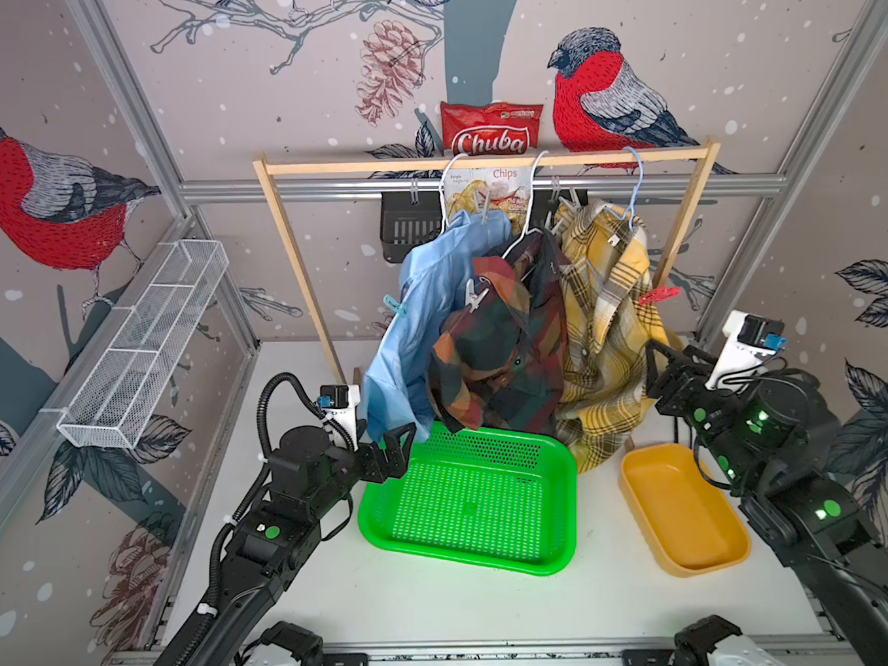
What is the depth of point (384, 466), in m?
0.659
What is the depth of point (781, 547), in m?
0.444
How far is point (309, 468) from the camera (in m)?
0.547
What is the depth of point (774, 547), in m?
0.452
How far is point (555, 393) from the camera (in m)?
0.942
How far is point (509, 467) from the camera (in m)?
0.979
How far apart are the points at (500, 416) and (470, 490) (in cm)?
16.4
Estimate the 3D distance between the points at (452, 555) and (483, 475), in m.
0.228
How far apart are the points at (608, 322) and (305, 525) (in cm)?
49.7
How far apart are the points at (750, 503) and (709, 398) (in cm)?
12.2
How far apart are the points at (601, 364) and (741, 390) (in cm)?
31.5
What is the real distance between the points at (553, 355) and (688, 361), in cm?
41.9
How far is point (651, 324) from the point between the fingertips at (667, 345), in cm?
3.8
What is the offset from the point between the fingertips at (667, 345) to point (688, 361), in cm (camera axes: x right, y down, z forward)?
-1.3, 2.4, -8.3
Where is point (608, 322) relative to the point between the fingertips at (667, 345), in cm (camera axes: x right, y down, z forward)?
-5.9, -3.9, 6.4
